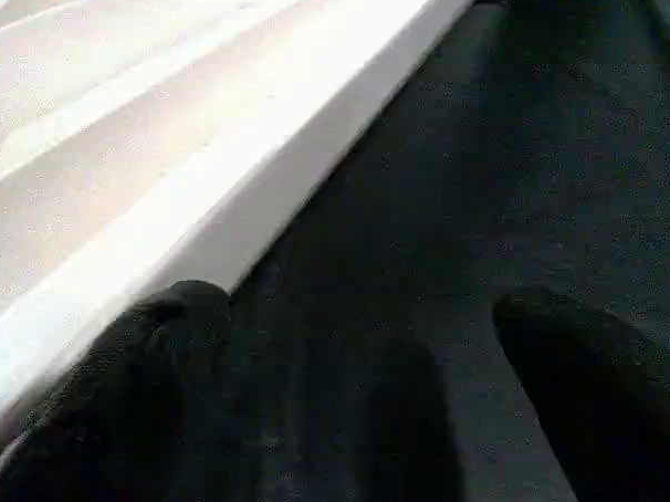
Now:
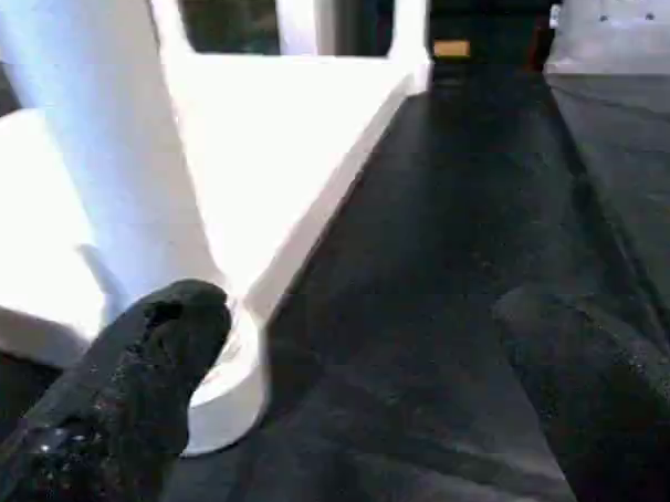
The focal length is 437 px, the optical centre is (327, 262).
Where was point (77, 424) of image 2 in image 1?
on the gripper
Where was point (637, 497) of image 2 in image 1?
on the gripper
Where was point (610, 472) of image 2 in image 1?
on the gripper
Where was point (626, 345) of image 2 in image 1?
on the gripper
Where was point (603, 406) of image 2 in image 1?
on the gripper
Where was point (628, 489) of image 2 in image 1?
on the gripper
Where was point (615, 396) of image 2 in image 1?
on the gripper
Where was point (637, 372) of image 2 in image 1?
on the gripper
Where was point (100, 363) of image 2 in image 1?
on the gripper
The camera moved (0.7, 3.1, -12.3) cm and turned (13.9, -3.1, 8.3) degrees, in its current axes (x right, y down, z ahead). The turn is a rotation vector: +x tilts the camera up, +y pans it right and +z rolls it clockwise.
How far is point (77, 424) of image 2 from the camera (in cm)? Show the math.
Same point in image 1: it moves with the camera, so can't triangulate
Depth by eye ≈ 5.5 cm
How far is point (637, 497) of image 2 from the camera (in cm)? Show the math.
Same point in image 1: it moves with the camera, so can't triangulate
Depth by eye ≈ 6.4 cm
